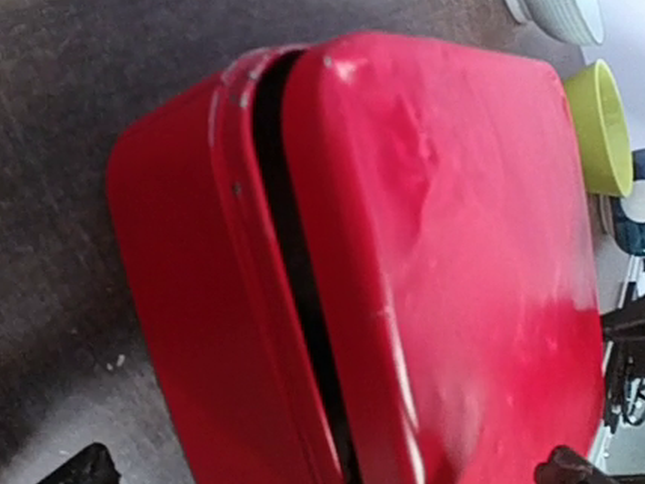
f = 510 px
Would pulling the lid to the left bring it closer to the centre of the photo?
yes
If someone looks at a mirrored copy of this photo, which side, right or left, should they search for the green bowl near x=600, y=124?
left
